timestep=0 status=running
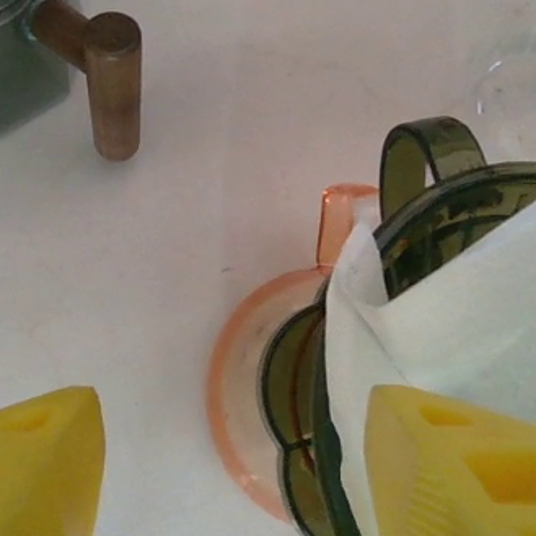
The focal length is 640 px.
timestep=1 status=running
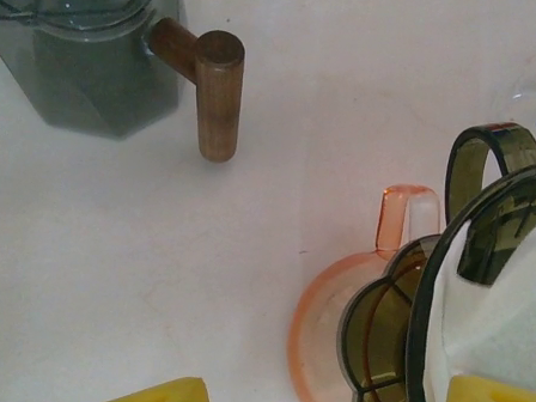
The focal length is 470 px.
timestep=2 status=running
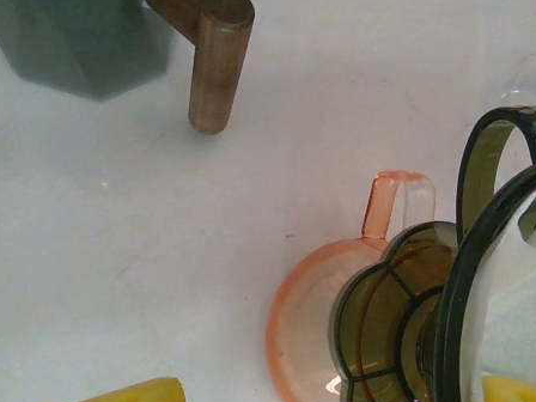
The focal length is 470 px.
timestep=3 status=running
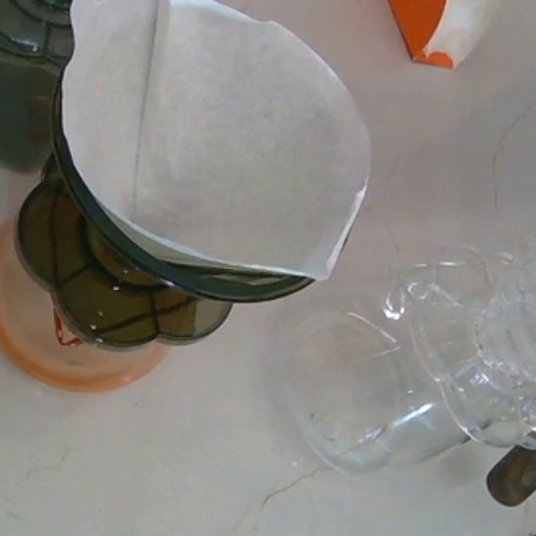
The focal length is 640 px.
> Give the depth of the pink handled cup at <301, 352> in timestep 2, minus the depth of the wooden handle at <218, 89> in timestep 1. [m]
0.054 metres
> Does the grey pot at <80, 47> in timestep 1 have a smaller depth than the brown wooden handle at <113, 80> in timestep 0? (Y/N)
Y
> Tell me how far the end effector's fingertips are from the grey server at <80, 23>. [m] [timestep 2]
about 0.169 metres
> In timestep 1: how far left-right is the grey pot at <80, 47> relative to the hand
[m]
0.093 metres left
